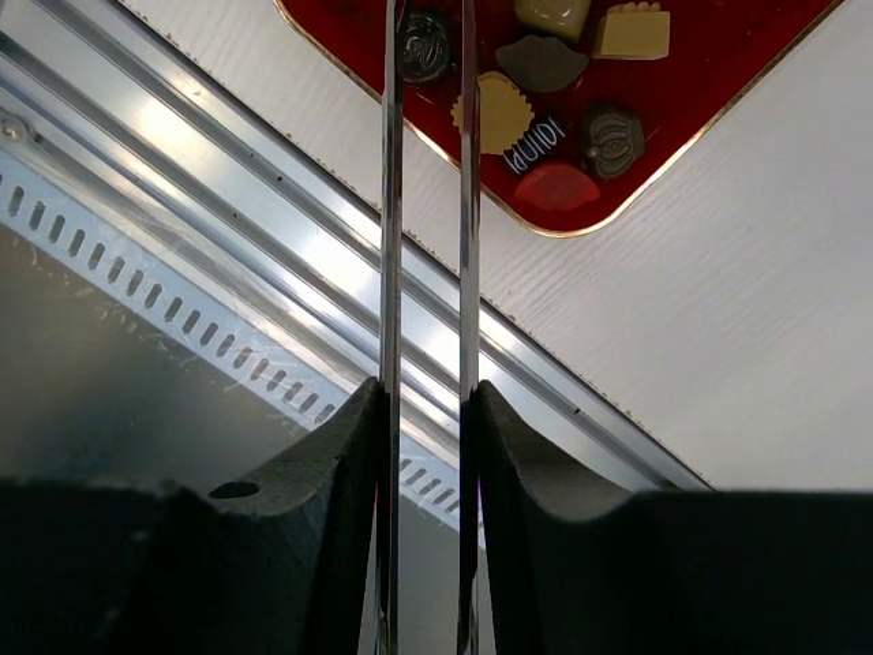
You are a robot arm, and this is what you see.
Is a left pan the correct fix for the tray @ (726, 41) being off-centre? no
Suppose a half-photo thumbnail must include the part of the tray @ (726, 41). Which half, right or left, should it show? right
